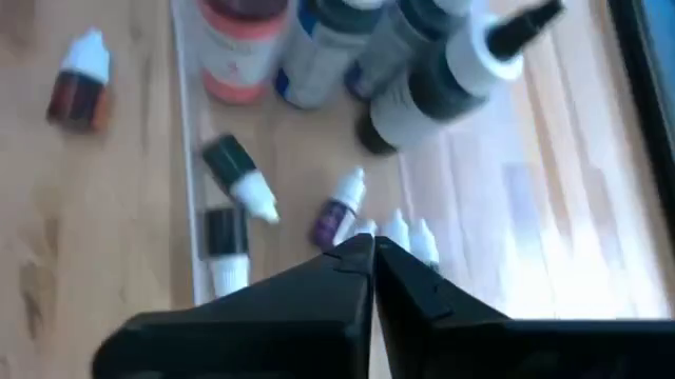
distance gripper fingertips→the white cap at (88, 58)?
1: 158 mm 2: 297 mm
1
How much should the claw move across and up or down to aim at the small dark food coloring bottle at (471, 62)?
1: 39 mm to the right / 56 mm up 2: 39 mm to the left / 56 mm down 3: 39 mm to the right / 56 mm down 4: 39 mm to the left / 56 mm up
1
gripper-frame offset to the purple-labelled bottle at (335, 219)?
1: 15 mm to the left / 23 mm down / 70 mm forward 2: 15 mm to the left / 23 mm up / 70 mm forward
1
